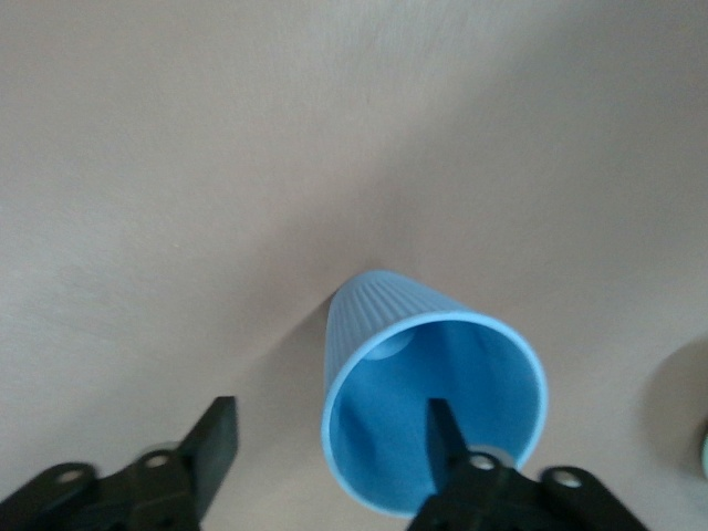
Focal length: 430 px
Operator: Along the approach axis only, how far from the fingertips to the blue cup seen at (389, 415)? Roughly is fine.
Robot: Around 5 centimetres to go.
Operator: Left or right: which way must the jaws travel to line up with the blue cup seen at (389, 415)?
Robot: My answer: right.
